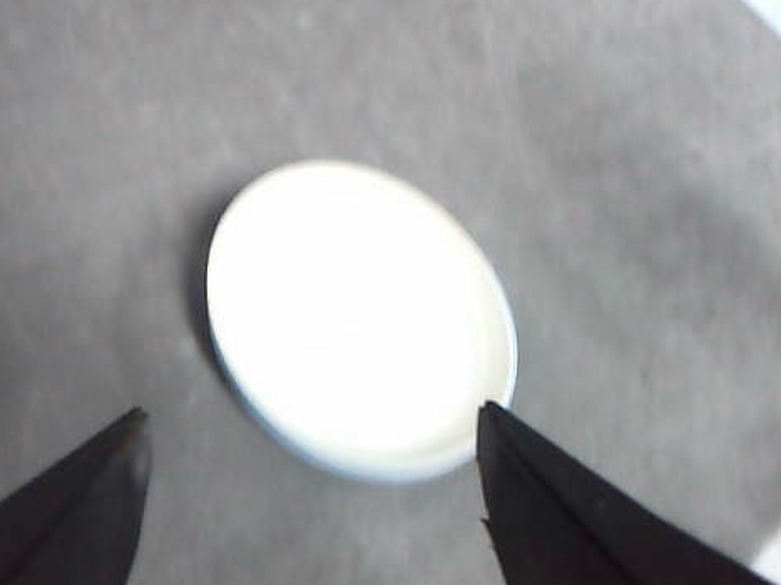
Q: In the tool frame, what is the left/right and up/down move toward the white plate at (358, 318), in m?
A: 0.025 meters to the right, then 0.141 meters down
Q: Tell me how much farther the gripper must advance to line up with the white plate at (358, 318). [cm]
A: approx. 33.0 centimeters
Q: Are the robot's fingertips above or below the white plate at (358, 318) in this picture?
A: below
